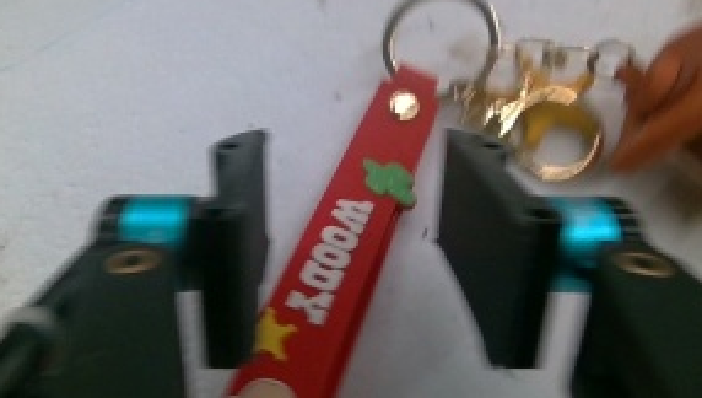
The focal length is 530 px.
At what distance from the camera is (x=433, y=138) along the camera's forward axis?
140 mm

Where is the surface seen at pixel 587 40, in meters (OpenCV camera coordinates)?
(0.069, -0.046, 0.159)

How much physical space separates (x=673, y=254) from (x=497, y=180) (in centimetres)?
6.8

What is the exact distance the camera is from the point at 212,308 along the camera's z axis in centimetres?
8.3

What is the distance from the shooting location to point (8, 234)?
12.8cm

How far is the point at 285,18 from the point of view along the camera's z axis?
0.162 meters

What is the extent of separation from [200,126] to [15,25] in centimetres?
7.7

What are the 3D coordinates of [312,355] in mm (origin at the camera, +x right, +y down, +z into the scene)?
(-7, 27, 93)

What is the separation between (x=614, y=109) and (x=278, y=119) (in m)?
0.091

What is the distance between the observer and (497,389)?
0.376ft

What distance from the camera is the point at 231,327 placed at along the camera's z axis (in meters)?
0.083

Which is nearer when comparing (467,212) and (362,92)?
(467,212)

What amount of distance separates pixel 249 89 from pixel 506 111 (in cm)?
7.1

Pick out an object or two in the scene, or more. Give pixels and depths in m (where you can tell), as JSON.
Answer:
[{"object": "gold clasp", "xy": [538, 114], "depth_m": 0.146}, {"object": "silver ring", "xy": [440, 28]}]

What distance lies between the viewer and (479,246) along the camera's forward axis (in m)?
0.091

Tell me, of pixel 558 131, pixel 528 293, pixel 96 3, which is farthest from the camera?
pixel 96 3

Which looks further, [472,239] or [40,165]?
[40,165]

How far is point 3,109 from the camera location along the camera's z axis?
5.71 inches
